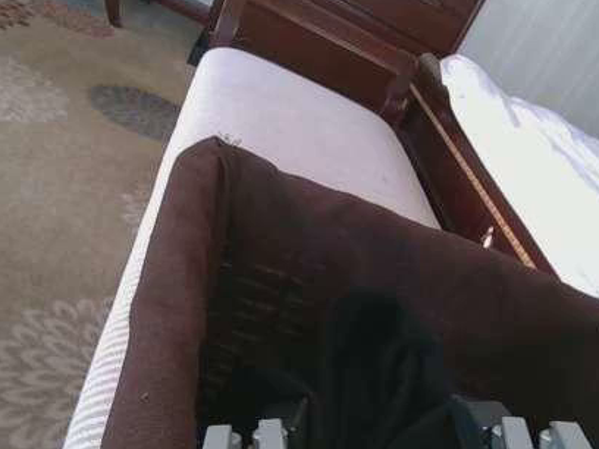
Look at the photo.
the point at (502, 5) depth estimate (m): 3.24
farther item, the point at (80, 234) vs the point at (169, 59): point at (169, 59)
the point at (596, 109) z distance from camera (m): 3.53
the point at (201, 33) distance from viewpoint (m): 2.80
depth to the point at (422, 151) (m): 1.44
depth reading for the point at (84, 68) (m): 2.04
3D dist the point at (422, 151) to the point at (596, 109) (m): 2.65
